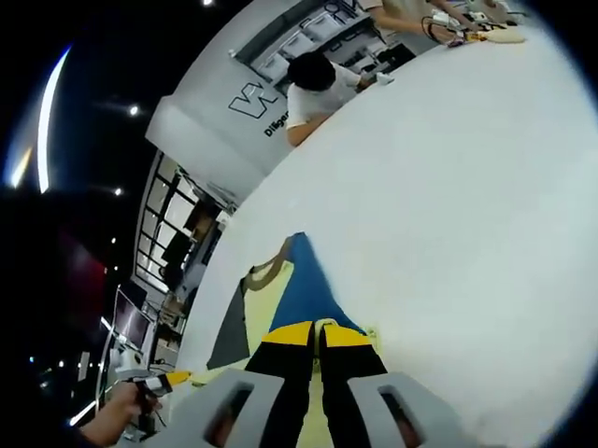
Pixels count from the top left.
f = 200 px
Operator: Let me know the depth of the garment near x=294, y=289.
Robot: 254 millimetres.
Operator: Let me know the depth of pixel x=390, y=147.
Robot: 293 millimetres.
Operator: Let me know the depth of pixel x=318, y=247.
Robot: 282 millimetres.
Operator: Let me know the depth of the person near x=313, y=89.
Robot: 765 millimetres.
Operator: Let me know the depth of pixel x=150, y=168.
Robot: 2884 millimetres.
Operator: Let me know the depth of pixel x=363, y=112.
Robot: 523 millimetres.
